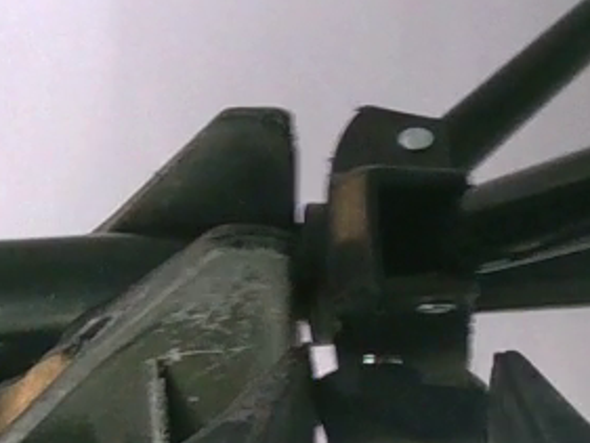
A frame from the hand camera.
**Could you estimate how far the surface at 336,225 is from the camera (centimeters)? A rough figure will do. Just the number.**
13

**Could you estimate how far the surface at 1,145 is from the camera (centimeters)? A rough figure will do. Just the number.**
78

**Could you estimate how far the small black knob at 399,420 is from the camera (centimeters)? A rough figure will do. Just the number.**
14

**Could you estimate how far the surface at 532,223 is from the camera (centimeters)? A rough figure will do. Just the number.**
12

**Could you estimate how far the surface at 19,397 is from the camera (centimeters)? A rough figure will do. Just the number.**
17

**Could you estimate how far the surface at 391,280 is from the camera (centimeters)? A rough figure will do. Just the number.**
13

